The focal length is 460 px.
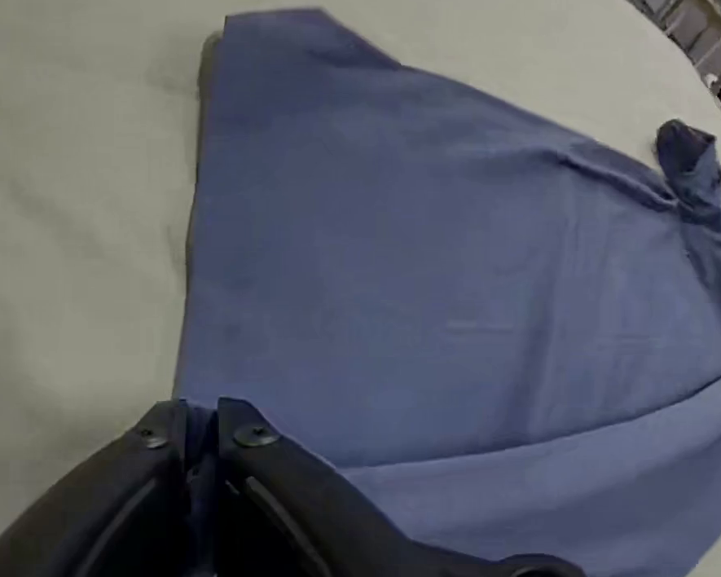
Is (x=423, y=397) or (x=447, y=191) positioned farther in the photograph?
(x=447, y=191)

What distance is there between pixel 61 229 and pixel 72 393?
5.7cm

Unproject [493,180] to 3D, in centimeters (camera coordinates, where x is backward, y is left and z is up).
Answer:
(-24.0, -7.2, 5.3)

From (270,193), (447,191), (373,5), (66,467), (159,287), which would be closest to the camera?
(66,467)

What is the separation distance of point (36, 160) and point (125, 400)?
0.310 ft

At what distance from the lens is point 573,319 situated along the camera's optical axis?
0.798 feet

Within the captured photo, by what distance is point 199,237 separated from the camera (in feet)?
0.522

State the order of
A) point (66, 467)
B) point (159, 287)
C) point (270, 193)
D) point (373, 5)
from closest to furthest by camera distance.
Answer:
point (66, 467), point (159, 287), point (270, 193), point (373, 5)

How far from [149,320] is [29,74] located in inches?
4.75

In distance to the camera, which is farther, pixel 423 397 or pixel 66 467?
pixel 423 397

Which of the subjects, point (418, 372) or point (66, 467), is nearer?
point (66, 467)

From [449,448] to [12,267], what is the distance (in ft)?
0.578

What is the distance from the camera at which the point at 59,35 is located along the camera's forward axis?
15.7 centimetres

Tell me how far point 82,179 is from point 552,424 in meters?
0.234

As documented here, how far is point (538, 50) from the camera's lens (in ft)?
1.306

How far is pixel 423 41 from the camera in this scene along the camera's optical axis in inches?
11.65

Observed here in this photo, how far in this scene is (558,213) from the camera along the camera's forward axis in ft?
0.869

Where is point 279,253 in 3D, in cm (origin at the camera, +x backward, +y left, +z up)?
(-16.9, 3.0, 1.3)

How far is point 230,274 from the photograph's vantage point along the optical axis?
15.9 cm

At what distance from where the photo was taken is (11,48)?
0.463 feet

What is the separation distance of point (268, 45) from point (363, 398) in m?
0.162

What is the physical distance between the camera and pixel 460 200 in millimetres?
222

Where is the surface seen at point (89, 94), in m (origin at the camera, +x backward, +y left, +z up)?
(-0.154, 0.108, 0.079)
